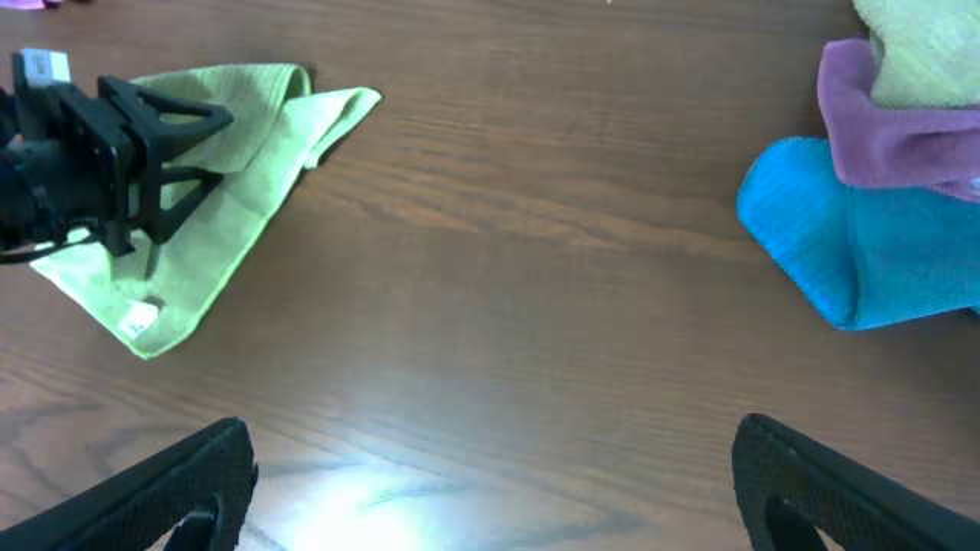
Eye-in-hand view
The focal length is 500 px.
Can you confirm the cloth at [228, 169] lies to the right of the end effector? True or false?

False

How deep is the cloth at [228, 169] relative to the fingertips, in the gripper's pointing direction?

Roughly 13.0 inches

